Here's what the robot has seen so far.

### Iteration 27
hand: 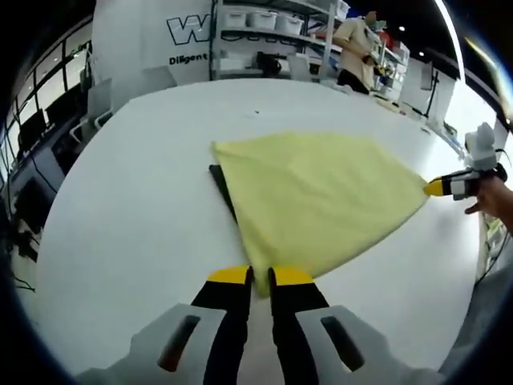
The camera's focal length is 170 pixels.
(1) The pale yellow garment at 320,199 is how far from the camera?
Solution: The distance between the camera and the pale yellow garment at 320,199 comes out to 17.2 cm.

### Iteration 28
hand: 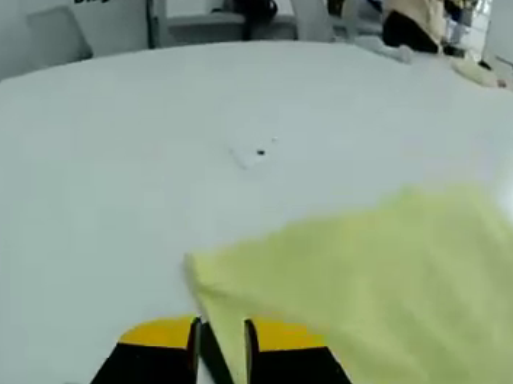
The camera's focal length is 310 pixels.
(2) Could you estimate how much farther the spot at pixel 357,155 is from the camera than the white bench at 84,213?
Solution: From the viewpoint, the spot at pixel 357,155 is farther than the white bench at 84,213 by approximately 11.6 cm.
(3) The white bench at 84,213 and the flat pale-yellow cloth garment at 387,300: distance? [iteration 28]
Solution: The actual distance between the white bench at 84,213 and the flat pale-yellow cloth garment at 387,300 is close to 26.6 cm.
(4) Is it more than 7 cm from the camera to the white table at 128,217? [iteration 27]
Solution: yes

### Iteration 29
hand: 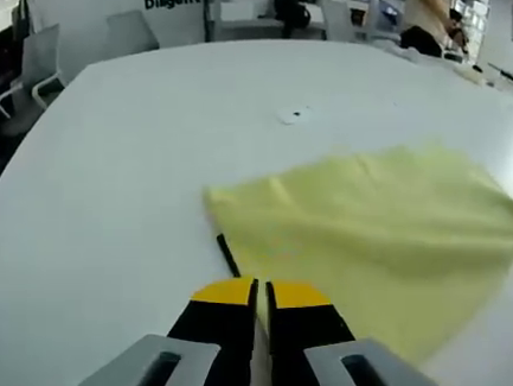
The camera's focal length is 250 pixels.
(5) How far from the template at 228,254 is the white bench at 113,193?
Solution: The direct distance between the white bench at 113,193 and the template at 228,254 works out to 14.1 cm.
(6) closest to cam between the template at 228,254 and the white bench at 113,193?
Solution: Checking the template at 228,254 against the white bench at 113,193, the one with less depth is the template.
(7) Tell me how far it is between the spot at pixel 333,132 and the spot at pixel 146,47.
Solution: In the real scene, the spot at pixel 333,132 and the spot at pixel 146,47 are separated by 170.4 cm, point to point.
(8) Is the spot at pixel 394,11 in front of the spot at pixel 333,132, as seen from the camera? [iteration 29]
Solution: no

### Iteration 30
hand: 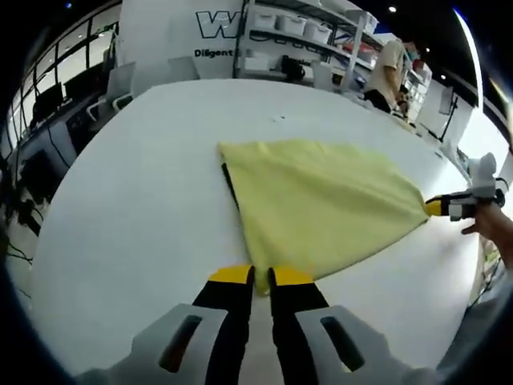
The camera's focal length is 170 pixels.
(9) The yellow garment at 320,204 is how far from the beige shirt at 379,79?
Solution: The yellow garment at 320,204 lies at a distance from the beige shirt at 379,79 of about 147.3 cm.
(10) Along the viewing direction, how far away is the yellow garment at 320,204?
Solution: The camera sees the yellow garment at 320,204 at a depth of 17.5 cm.
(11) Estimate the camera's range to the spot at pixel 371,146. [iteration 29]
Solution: As far as I can tell, the spot at pixel 371,146 is 30.0 cm from the camera.

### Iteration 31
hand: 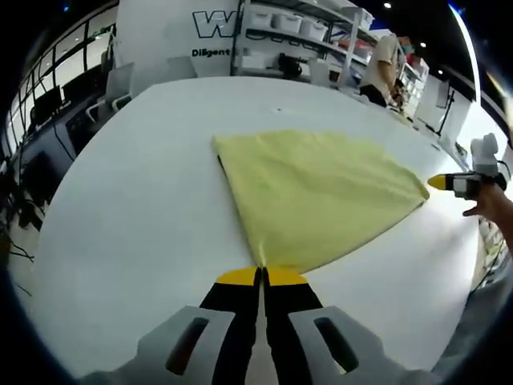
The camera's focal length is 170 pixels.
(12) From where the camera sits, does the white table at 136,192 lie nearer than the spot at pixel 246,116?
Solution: yes
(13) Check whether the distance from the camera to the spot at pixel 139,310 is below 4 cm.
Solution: no
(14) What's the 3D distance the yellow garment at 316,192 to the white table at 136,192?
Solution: The Euclidean distance from the yellow garment at 316,192 to the white table at 136,192 measures 20.8 cm.
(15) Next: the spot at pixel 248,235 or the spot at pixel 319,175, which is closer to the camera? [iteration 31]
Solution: Comparing the spot at pixel 248,235 and the spot at pixel 319,175, the smaller distance from the camera belongs to the spot at pixel 248,235.
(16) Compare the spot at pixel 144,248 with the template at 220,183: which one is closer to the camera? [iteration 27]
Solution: Measured from the camera, the closer of the spot at pixel 144,248 and the template at 220,183 is the spot at pixel 144,248.
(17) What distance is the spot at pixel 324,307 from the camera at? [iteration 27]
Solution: The photo places the spot at pixel 324,307 at a depth of 6.1 cm.
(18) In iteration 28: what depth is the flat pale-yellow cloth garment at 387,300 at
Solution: The flat pale-yellow cloth garment at 387,300 is at a depth of 20.1 cm.
